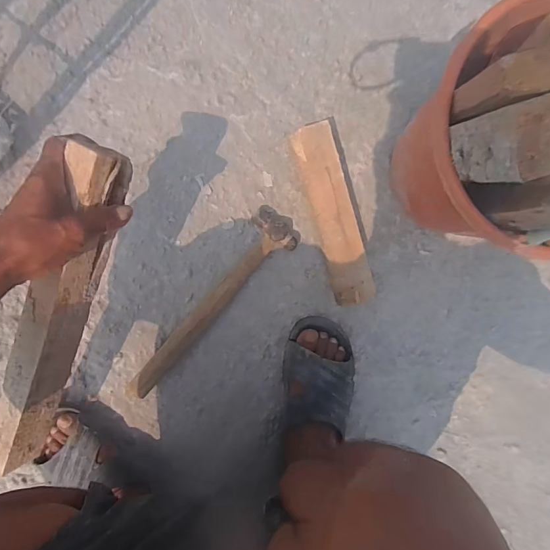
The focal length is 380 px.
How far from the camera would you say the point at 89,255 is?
376mm

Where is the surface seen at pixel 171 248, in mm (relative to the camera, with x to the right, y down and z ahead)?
(-160, -40, 583)

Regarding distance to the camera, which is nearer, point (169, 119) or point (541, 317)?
point (169, 119)

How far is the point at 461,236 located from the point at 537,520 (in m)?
0.521

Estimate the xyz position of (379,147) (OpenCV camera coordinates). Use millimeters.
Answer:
(160, -196, 637)

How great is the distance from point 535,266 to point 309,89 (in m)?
0.479

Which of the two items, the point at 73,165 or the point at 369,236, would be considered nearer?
the point at 73,165

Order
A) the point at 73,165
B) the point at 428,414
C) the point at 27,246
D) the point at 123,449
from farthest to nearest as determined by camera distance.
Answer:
the point at 428,414 > the point at 123,449 > the point at 73,165 > the point at 27,246

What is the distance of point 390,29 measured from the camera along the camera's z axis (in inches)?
25.20

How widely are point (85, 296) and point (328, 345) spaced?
0.361m

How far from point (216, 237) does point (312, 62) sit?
0.306 metres

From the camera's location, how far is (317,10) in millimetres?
634

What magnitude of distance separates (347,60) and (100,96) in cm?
38.0

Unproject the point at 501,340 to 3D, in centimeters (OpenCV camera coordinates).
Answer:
(38.9, 11.8, 69.8)

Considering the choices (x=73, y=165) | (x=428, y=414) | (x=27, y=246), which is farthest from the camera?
(x=428, y=414)

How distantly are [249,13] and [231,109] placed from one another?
151mm

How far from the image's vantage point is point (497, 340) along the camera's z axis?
0.695 m

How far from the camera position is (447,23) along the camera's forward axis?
636mm

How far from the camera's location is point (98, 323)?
0.573 meters

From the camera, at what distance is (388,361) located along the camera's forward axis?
0.659 metres

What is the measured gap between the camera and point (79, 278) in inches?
14.94

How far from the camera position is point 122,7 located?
57.3cm

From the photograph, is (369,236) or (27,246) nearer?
(27,246)
